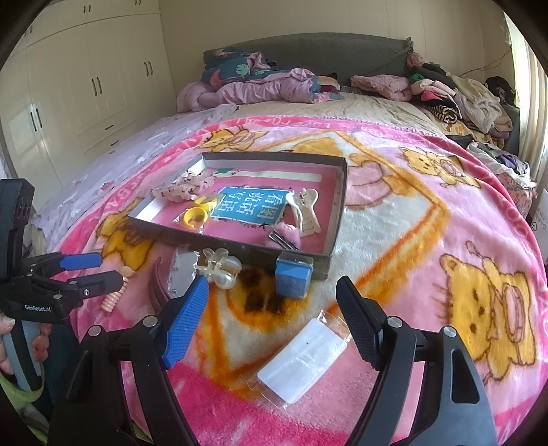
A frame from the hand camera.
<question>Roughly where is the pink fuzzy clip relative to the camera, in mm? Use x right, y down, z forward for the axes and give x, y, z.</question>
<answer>15, 9, 220</answer>
